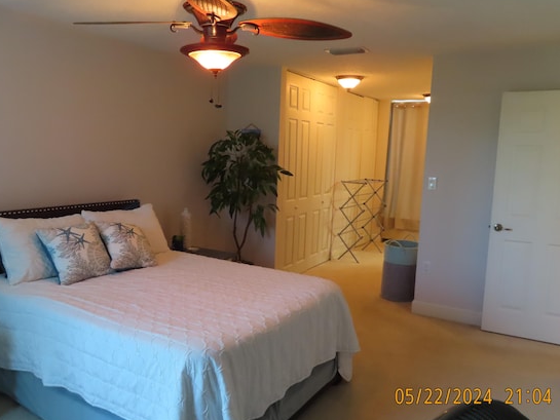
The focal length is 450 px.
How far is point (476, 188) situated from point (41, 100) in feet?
11.0

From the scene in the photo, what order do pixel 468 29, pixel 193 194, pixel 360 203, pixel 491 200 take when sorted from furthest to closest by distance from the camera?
pixel 360 203 → pixel 193 194 → pixel 491 200 → pixel 468 29

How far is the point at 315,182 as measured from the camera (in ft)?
17.7

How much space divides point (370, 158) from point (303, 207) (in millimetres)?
2340

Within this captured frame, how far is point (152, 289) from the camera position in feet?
8.28

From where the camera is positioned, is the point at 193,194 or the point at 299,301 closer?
the point at 299,301

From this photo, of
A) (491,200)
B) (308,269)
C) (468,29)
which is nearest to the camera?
(468,29)

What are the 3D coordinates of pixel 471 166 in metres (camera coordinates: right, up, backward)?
(1.57, 0.35, -3.79)

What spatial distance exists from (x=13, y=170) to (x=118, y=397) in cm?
182

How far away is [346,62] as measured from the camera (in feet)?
13.6

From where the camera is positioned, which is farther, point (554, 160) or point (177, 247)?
point (177, 247)

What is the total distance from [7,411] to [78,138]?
1859mm

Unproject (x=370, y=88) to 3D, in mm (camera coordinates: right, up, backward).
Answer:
(1131, 1520, -5775)

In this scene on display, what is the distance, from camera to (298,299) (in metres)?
2.44

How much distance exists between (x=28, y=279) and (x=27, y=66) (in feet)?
4.68

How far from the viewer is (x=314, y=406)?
256 centimetres

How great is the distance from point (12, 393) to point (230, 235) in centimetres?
271

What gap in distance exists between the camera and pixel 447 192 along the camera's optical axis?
390cm

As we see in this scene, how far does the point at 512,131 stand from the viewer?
351 centimetres

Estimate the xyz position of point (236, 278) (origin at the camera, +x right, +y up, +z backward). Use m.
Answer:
(-0.27, -0.42, -2.78)

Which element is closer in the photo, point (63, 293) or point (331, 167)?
point (63, 293)

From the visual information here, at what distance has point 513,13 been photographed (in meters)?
2.65

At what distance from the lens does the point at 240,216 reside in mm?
4782
